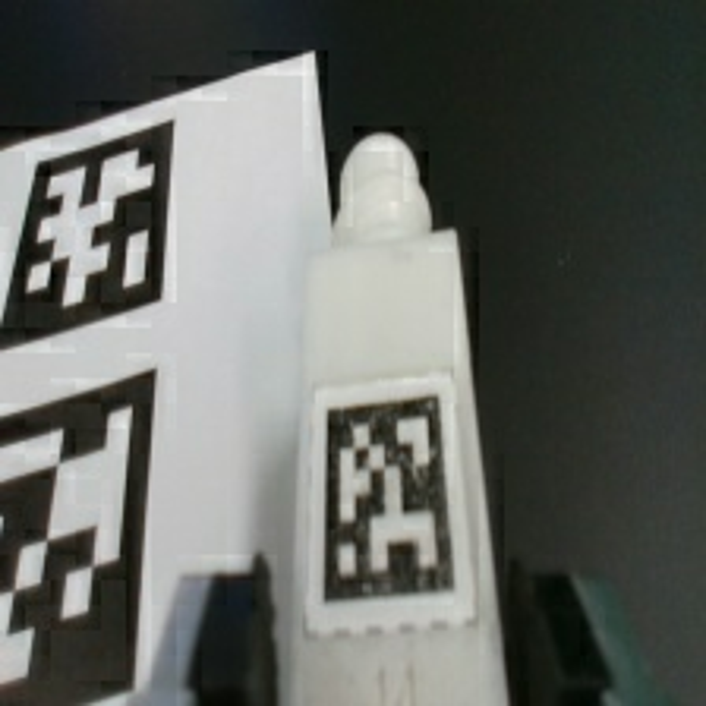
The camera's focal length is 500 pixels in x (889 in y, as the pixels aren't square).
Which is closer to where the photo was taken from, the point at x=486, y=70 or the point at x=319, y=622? The point at x=319, y=622 is nearer.
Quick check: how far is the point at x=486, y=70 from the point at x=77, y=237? Just about 13.5 cm.
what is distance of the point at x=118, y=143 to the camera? 17.3 cm from the camera.
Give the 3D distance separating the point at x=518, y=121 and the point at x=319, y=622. approx 11.5 cm
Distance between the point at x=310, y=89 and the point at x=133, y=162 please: About 6.1 cm.
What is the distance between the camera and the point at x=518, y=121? Approximately 15.4 cm.
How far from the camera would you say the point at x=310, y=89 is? The point at x=310, y=89 sits about 17.2 cm away.
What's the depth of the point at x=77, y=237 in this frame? 15.8 cm, roughly.
